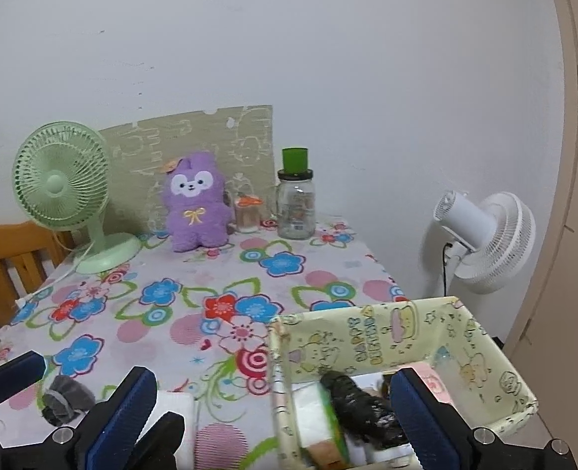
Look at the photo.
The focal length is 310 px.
Operator: What's the depth to the point at column 371, row 207?
Robot: about 800 millimetres
Operator: how far between the point at column 422, row 46 and the point at column 274, row 122
Robot: about 458 millimetres
Operator: What's the depth of the point at column 422, row 46 in this frame?
Robot: about 644 millimetres
